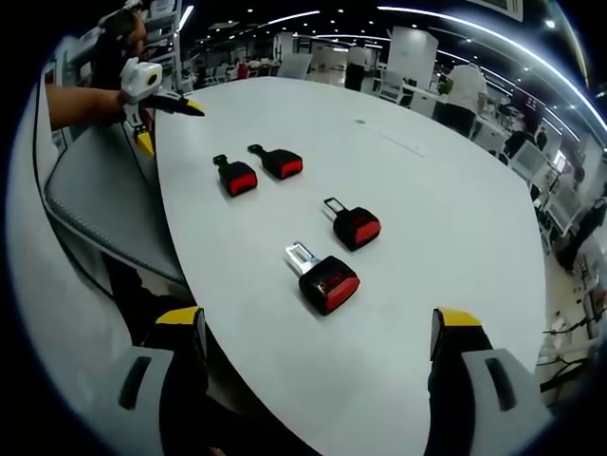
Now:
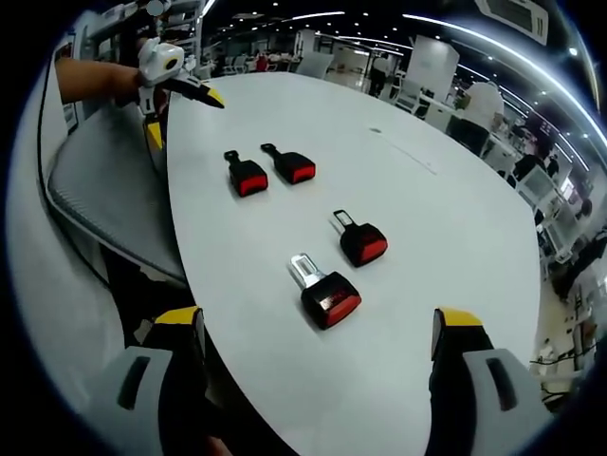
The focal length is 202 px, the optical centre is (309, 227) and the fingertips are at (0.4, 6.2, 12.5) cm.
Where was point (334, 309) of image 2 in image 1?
[332, 292]
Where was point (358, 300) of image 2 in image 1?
[356, 282]
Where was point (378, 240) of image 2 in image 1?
[371, 222]
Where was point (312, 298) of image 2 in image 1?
[310, 284]
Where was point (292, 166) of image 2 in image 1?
[280, 162]
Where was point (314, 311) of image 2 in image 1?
[313, 296]
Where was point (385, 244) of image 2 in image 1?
[378, 226]
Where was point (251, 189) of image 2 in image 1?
[242, 188]
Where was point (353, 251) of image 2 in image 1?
[346, 235]
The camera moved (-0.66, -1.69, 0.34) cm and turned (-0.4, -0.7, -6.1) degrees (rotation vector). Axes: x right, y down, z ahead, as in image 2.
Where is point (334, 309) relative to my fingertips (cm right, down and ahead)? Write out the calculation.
Same point in image 1: (332, 292)
Lens distortion: too large to triangulate
Estimated depth ≈ 18.5 cm
Right of the camera ≈ 2.4 cm
Down from the camera ≈ 8.0 cm
Offset = (right, down, depth) − fingertips = (2.4, 8.0, 18.5) − (0.4, 6.2, 12.5) = (2.0, 1.8, 6.0) cm
Between the fingers? no
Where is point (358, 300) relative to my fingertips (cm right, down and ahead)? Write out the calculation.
Same point in image 1: (356, 282)
Lens distortion: too large to triangulate
Estimated depth ≈ 20.0 cm
Right of the camera ≈ 5.2 cm
Down from the camera ≈ 7.8 cm
Offset = (right, down, depth) − fingertips = (5.2, 7.8, 20.0) − (0.4, 6.2, 12.5) = (4.8, 1.6, 7.5) cm
Between the fingers? no
